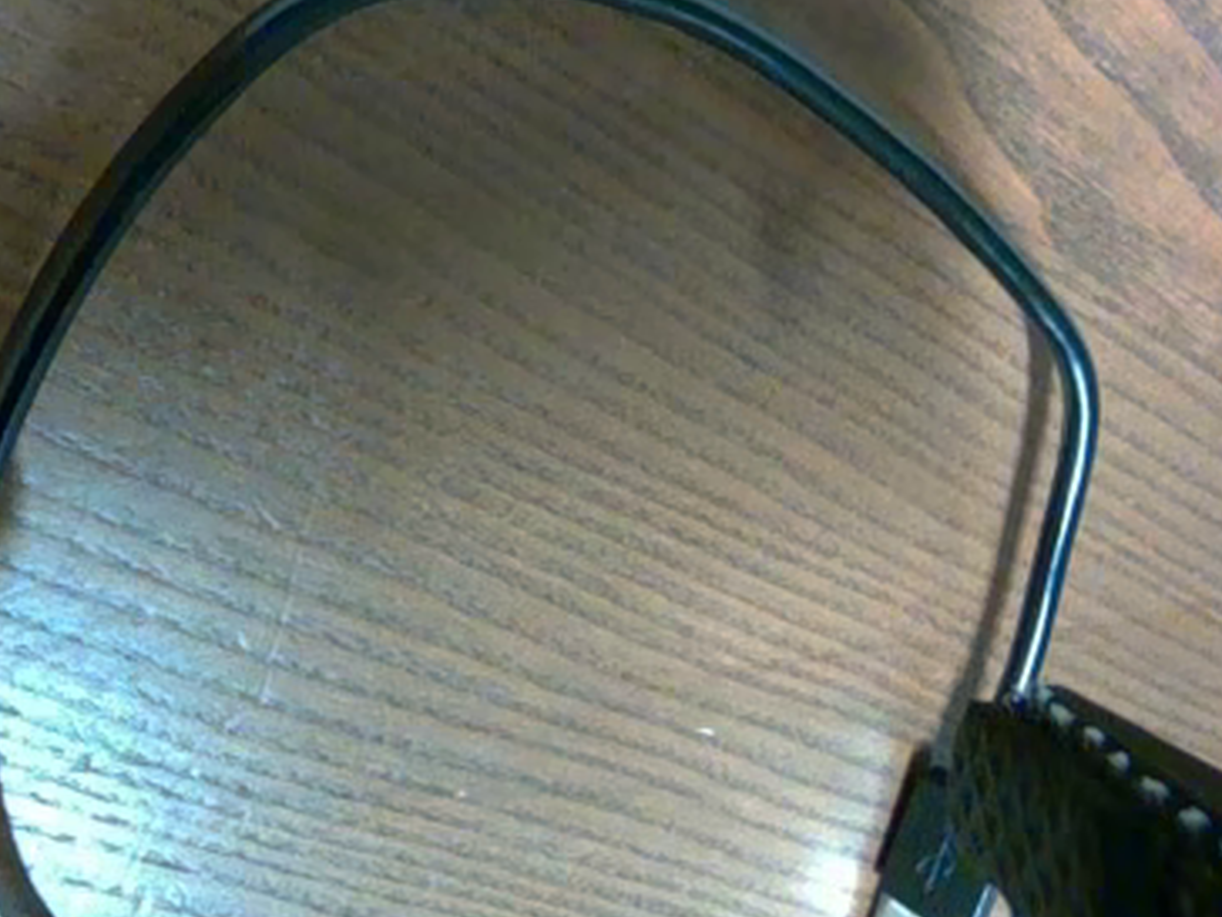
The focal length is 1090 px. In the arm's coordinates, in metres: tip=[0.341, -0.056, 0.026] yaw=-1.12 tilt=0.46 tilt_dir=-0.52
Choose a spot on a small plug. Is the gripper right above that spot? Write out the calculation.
Small plug: pixel (934, 895)
Going straight down, the gripper lands at: (343, 593)
Offset right in the image ≈ 0.089 m
Offset up in the image ≈ -0.060 m
Image right, in the arm's axes = (cos(yaw), sin(yaw)) = (cos(-1.12), sin(-1.12)) = (0.436, -0.900)
Image up, in the arm's axes = (-sin(yaw), cos(yaw)) = (0.900, 0.436)
Move = offset right · image right + offset up · image up = 0.089 · (0.436, -0.900) + (-0.060) · (0.900, 0.436) = (-0.015, -0.106) m
New position = tip + move = (0.341, -0.056) + (-0.015, -0.106) = (0.326, -0.162) m
Length of the move = √((-0.015)² + (-0.106)²) = 0.107 m
Lined up (within 0.02 m)? 0.107 ≥ 0.02, so no
